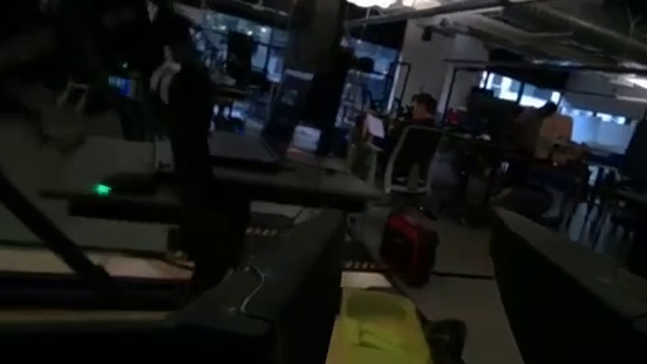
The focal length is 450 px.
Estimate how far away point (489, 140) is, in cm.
482.5
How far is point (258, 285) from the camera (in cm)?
6.8
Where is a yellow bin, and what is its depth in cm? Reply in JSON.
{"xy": [386, 353], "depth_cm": 63.6}
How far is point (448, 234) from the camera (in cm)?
432.5
